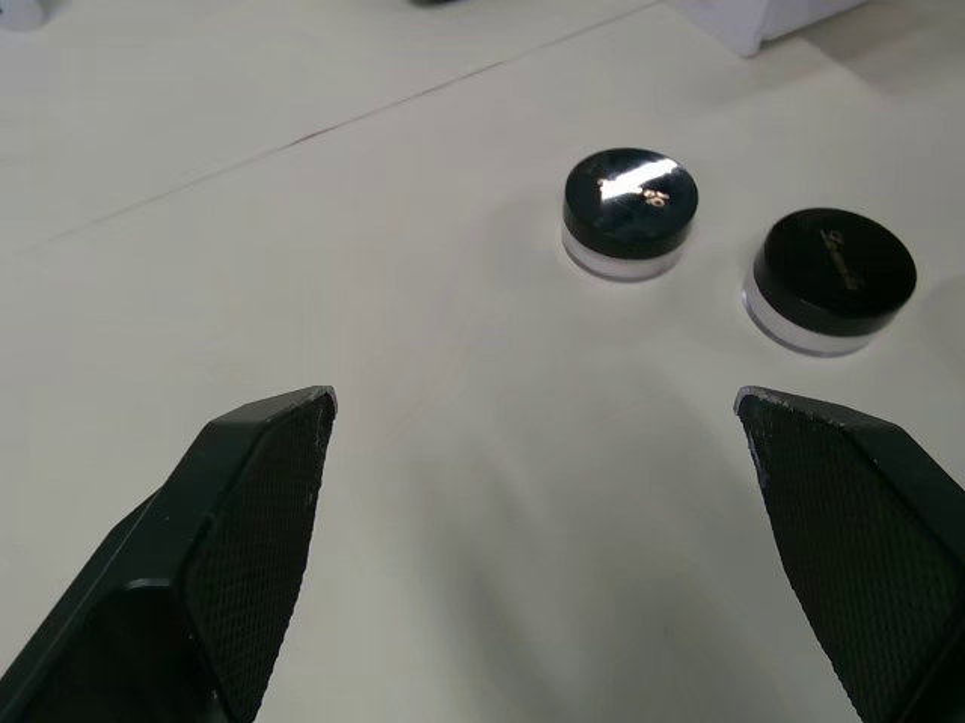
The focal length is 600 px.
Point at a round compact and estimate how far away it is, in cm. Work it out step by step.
Location: (631, 199)
Edges: (626, 281), (634, 150)
Span in the image = √((634 - 626)² + (281 - 150)²) = 131 px
True span ≈ 5.6 cm
Distance = focal length × true span / span in the image = 600 × 5.6 / 131 = 25.6 cm
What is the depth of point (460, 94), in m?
0.324
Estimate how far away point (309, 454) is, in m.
0.089
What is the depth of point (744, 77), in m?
0.311
